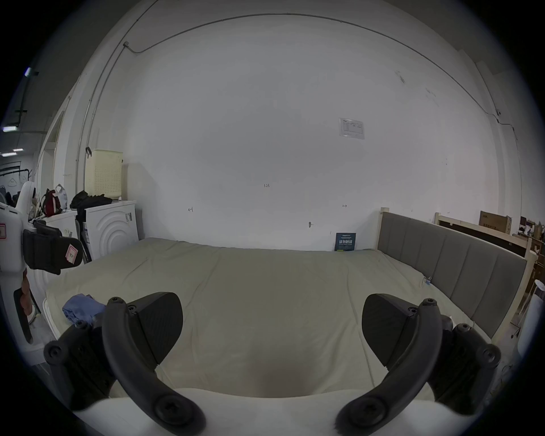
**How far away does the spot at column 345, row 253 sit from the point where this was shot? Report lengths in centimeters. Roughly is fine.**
105 centimeters

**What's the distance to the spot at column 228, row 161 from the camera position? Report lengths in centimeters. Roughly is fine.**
117 centimeters

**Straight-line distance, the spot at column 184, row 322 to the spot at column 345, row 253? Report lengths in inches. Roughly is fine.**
41 inches

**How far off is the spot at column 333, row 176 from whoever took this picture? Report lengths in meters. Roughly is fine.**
1.15 meters

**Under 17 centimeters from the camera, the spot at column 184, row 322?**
No

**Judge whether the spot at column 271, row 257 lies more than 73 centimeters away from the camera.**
Yes

